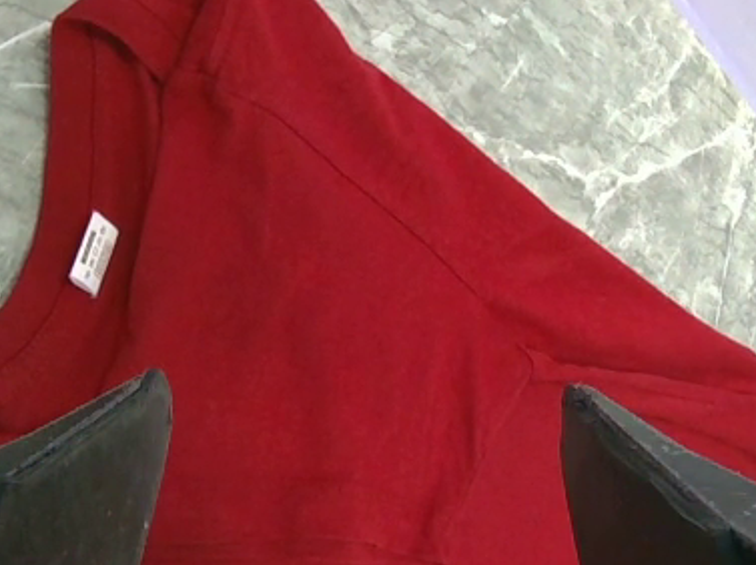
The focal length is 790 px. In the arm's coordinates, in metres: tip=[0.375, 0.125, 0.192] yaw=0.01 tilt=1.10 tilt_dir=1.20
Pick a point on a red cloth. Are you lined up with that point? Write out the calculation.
Red cloth: at (367, 315)
Going straight down, the gripper lands at: (99, 384)
Gap right in the image: about 0.116 m
Gap up in the image: about 0.032 m
Image right, in the arm's axes = (cos(yaw), sin(yaw)) = (cos(0.01), sin(0.01)) = (1.000, 0.010)
Image up, in the arm's axes = (-sin(yaw), cos(yaw)) = (-0.010, 1.000)
Move = gap right * image right + gap up * image up = 0.116 * (1.000, 0.010) + 0.032 * (-0.010, 1.000) = (0.116, 0.033) m
Target = tip + move = (0.375, 0.125) + (0.116, 0.033) = (0.491, 0.158) m
Length of the move = sqrt(0.116^2 + 0.033^2) = 0.121 m
Lined up (within 0.02 m)? 0.121 >= 0.02, so no
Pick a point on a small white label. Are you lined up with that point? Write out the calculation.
Small white label: at (101, 235)
Going straight down, the gripper lands at: (99, 384)
Gap right in the image: about -0.004 m
Gap up in the image: about 0.054 m
Image right, in the arm's axes = (cos(yaw), sin(yaw)) = (cos(0.01), sin(0.01)) = (1.000, 0.010)
Image up, in the arm's axes = (-sin(yaw), cos(yaw)) = (-0.010, 1.000)
Move = gap right * image right + gap up * image up = -0.004 * (1.000, 0.010) + 0.054 * (-0.010, 1.000) = (-0.005, 0.054) m
Target = tip + move = (0.375, 0.125) + (-0.005, 0.054) = (0.370, 0.179) m
Length of the move = sqrt((-0.005)^2 + 0.054^2) = 0.054 m
Lined up (within 0.02 m)? 0.054 >= 0.02, so no
